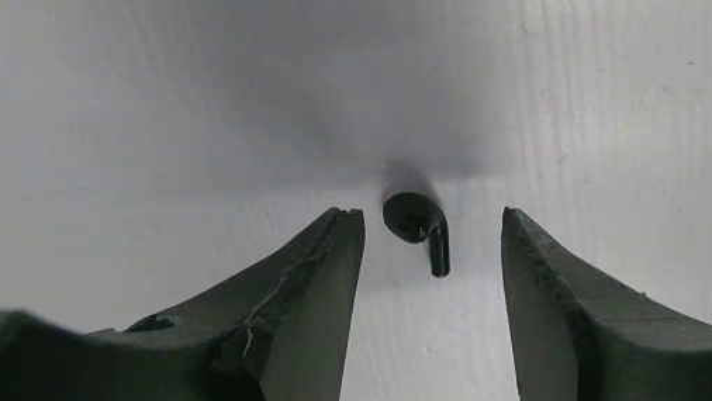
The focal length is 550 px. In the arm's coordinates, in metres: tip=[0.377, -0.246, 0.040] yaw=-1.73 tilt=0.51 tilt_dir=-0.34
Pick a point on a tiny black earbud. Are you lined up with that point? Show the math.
Tiny black earbud: pixel (412, 215)
Going straight down, the gripper lands at: (422, 191)
Gap right in the image ≈ -0.003 m
Gap up in the image ≈ -0.007 m
Image right, in the arm's axes = (cos(yaw), sin(yaw)) = (cos(-1.73), sin(-1.73)) = (-0.159, -0.987)
Image up, in the arm's axes = (-sin(yaw), cos(yaw)) = (0.987, -0.159)
Move = gap right * image right + gap up * image up = -0.003 * (-0.159, -0.987) + (-0.007) * (0.987, -0.159) = (-0.006, 0.004) m
Target = tip + move = (0.377, -0.246) + (-0.006, 0.004) = (0.371, -0.242) m
Length of the move = sqrt((-0.006)^2 + 0.004^2) = 0.007 m
Lined up (within 0.02 m)? 0.007 < 0.02, so yes
